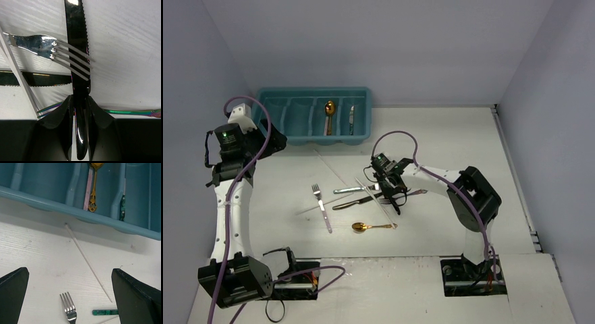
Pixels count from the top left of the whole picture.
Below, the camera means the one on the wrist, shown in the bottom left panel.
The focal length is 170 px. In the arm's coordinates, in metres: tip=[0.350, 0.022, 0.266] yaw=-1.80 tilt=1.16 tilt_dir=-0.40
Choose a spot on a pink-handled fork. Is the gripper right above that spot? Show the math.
Pink-handled fork: at (70, 314)
Spot straight below the gripper: (32, 284)
Gap right in the image: about 0.090 m
Gap up in the image: about -0.064 m
Image right, in the arm's axes = (cos(yaw), sin(yaw)) = (cos(-1.80), sin(-1.80)) = (-0.227, -0.974)
Image up, in the arm's axes = (-sin(yaw), cos(yaw)) = (0.974, -0.227)
Move = gap right * image right + gap up * image up = 0.090 * (-0.227, -0.974) + (-0.064) * (0.974, -0.227) = (-0.083, -0.073) m
Goal = tip + move = (0.350, 0.022) + (-0.083, -0.073) = (0.267, -0.051) m
Length of the move = sqrt((-0.083)^2 + (-0.073)^2) = 0.111 m
Lined up (within 0.02 m)? 0.111 >= 0.02, so no
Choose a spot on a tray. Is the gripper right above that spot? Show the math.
Tray: at (47, 203)
Spot straight below the gripper: (32, 284)
Gap right in the image: about 0.007 m
Gap up in the image: about 0.150 m
Image right, in the arm's axes = (cos(yaw), sin(yaw)) = (cos(-1.80), sin(-1.80)) = (-0.227, -0.974)
Image up, in the arm's axes = (-sin(yaw), cos(yaw)) = (0.974, -0.227)
Move = gap right * image right + gap up * image up = 0.007 * (-0.227, -0.974) + 0.150 * (0.974, -0.227) = (0.145, -0.041) m
Goal = tip + move = (0.350, 0.022) + (0.145, -0.041) = (0.495, -0.019) m
Length of the move = sqrt(0.145^2 + (-0.041)^2) = 0.151 m
Lined up (within 0.02 m)? 0.151 >= 0.02, so no
